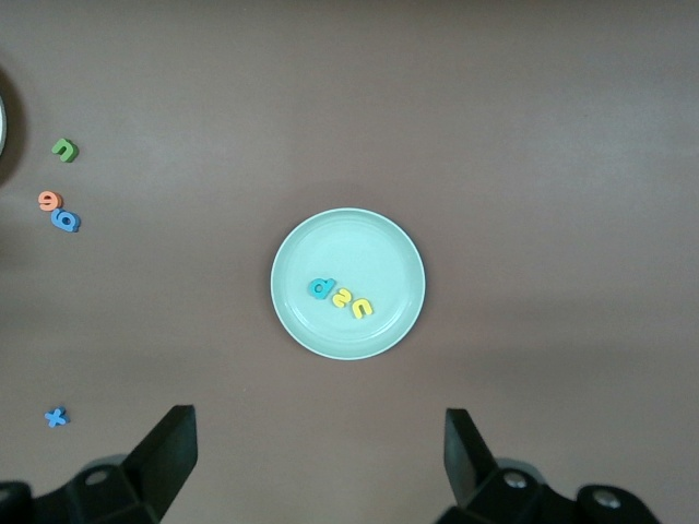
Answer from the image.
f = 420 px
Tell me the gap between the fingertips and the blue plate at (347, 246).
About 400 millimetres from the blue plate at (347, 246).
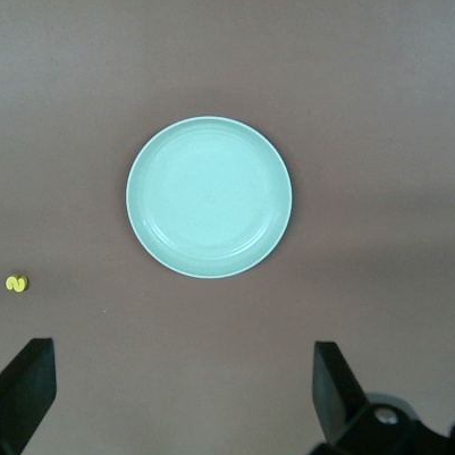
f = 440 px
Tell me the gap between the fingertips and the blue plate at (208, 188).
About 385 millimetres from the blue plate at (208, 188).
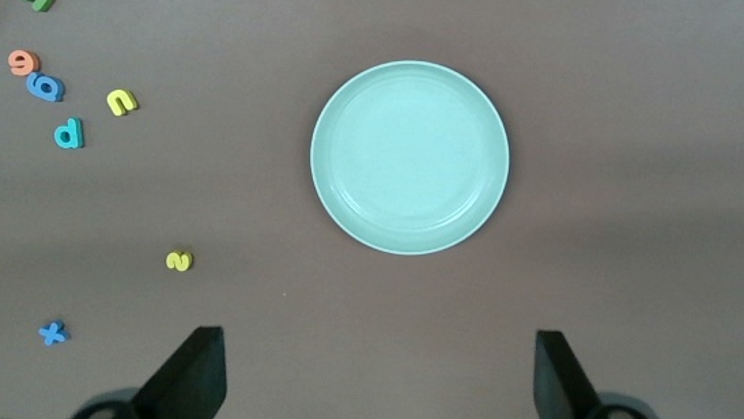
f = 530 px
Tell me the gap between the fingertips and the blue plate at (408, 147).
About 385 millimetres from the blue plate at (408, 147).
